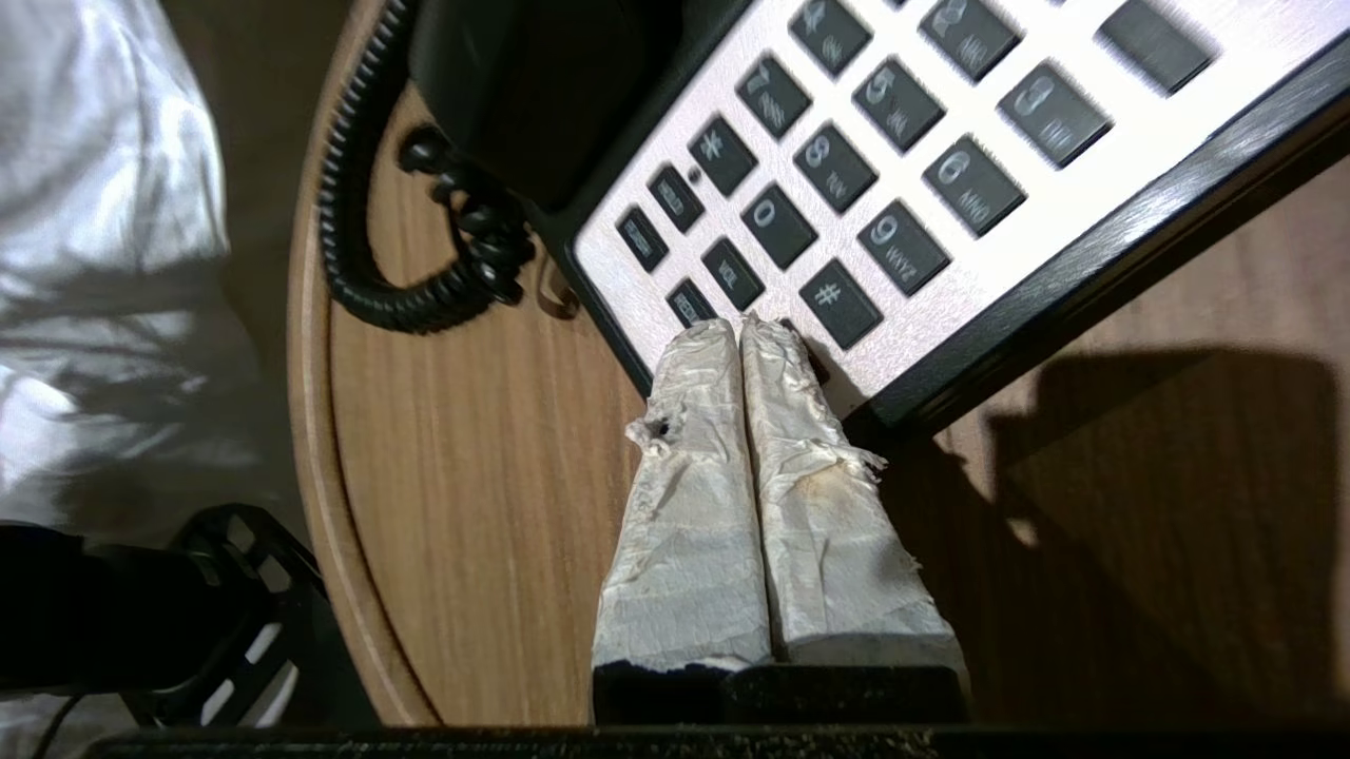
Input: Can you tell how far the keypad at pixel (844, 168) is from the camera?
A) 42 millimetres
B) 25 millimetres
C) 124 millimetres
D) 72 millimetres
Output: C) 124 millimetres
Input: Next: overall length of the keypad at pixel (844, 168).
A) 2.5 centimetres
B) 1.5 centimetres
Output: B) 1.5 centimetres
